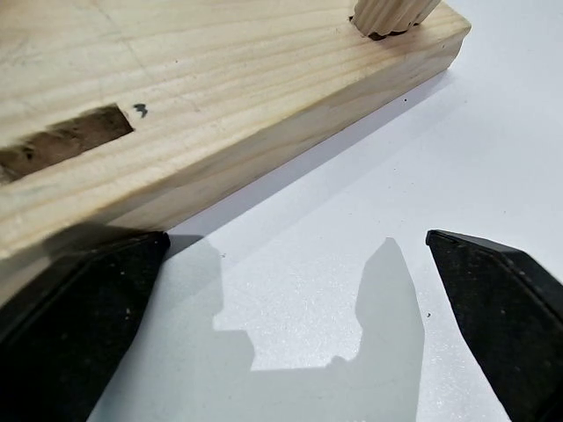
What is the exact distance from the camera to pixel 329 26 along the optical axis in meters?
0.128

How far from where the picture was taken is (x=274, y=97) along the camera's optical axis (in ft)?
0.338

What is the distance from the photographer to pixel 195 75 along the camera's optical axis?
0.321 ft

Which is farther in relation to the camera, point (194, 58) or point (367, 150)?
point (367, 150)

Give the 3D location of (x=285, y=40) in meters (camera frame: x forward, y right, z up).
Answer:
(0.118, -0.003, 0.081)

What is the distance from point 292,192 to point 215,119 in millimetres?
47

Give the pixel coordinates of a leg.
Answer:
[391, 13]

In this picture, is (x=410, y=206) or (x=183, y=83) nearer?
(x=183, y=83)

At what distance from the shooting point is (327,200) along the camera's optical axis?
0.415ft

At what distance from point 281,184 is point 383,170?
0.055 metres

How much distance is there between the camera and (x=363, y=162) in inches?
5.51

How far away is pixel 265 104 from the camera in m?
0.101

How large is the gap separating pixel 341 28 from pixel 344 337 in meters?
0.140

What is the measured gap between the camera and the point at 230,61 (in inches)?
4.14

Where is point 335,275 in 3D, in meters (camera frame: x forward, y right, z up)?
(0.112, 0.018, -0.022)

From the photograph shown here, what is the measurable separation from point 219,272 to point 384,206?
8.3cm

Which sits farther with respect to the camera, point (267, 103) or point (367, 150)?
point (367, 150)

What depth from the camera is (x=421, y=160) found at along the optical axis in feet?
0.481
